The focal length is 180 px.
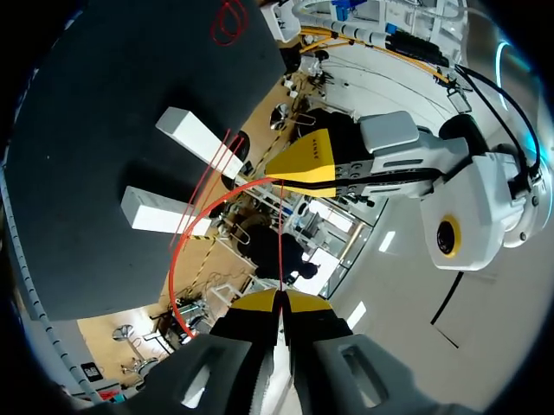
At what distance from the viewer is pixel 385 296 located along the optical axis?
253.7cm

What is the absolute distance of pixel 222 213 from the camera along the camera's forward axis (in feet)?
6.831

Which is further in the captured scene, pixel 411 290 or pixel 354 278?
pixel 354 278

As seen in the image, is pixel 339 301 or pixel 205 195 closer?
pixel 205 195

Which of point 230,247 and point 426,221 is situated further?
point 230,247

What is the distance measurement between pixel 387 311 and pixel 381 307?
0.283 m

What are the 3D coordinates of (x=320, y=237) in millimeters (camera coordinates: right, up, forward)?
(745, -492, 3408)

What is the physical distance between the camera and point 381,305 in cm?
247.5

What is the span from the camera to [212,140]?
0.400 meters

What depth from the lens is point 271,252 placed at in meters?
1.683

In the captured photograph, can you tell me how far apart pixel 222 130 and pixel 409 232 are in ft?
12.685

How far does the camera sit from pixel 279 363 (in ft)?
13.269

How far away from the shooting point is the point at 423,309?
137.3cm

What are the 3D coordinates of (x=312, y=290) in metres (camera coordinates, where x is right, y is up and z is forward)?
(0.380, -0.993, 2.110)

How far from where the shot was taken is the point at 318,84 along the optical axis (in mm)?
2213

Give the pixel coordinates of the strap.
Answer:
[280, 246]

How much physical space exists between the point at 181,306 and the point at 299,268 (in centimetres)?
186.1

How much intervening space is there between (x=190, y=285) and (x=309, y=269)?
174.6 cm
